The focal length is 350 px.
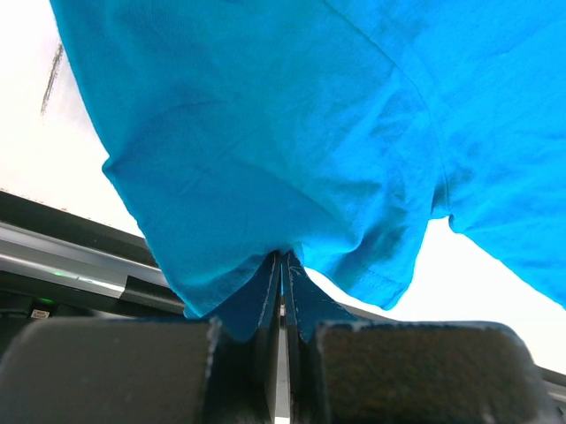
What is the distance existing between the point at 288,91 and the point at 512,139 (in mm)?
112

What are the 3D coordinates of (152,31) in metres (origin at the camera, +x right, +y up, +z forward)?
(-0.042, 0.062, 0.113)

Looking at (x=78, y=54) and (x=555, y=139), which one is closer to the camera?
(x=78, y=54)

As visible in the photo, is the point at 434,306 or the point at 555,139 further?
the point at 434,306

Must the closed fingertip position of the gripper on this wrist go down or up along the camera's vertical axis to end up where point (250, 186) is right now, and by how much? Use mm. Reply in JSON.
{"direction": "up", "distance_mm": 31}

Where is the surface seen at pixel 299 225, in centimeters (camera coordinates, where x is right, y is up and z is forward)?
(1.0, -0.4, 16.0)

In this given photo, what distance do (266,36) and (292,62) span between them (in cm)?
1.3

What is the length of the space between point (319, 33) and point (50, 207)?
138mm

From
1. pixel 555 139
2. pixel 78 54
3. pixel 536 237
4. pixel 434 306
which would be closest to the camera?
pixel 78 54

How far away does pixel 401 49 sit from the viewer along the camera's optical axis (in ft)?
0.42

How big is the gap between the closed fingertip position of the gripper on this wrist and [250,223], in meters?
0.02

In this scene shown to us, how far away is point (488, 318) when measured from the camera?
280 mm

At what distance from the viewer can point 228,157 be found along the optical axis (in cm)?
14.6

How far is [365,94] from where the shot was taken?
0.14 meters

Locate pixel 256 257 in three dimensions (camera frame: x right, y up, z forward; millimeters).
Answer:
(-10, -18, 155)

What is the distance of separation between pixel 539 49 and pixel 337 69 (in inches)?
3.28

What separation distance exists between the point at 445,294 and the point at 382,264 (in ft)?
0.34

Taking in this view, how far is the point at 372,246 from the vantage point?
0.572ft

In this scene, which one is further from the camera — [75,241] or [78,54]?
[75,241]

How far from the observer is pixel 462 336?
0.102 ft

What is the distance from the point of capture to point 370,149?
0.15m

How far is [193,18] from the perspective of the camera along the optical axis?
113 mm

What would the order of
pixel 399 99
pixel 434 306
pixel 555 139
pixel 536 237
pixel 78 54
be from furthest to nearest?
pixel 434 306 → pixel 536 237 → pixel 555 139 → pixel 399 99 → pixel 78 54

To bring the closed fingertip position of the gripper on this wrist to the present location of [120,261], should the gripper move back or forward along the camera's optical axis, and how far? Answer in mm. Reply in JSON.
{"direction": "forward", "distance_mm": 36}

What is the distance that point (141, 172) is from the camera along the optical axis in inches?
5.49

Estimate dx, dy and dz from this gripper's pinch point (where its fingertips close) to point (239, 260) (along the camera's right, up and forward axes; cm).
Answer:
(-1.6, -0.2, 0.5)

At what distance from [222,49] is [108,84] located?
0.04 meters
